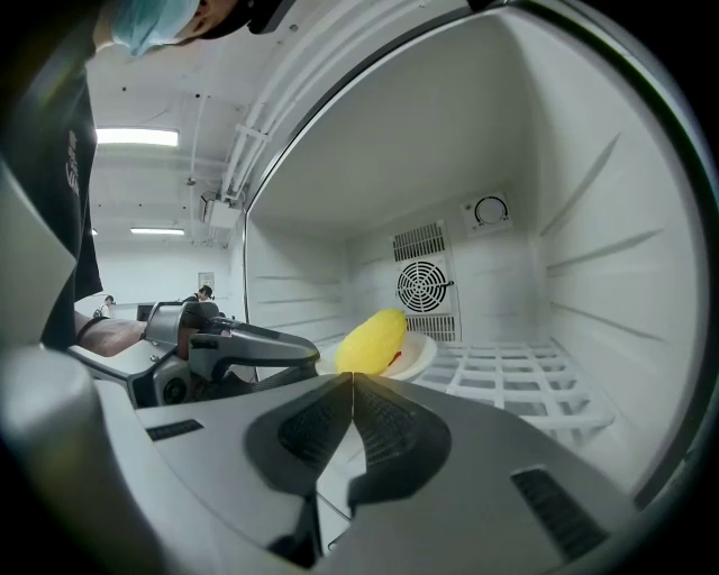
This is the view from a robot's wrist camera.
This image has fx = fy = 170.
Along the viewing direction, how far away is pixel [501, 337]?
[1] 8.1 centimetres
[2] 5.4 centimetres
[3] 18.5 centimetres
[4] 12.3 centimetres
[3]
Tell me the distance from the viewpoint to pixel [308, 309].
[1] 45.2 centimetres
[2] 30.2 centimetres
[2]
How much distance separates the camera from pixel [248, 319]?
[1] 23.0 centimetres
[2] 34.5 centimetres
[1]
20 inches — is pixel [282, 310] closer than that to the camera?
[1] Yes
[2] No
[1]
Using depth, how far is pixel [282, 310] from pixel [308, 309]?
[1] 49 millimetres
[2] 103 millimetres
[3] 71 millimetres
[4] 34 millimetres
[1]
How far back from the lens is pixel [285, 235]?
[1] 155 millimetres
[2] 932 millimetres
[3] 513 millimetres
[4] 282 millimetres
[4]
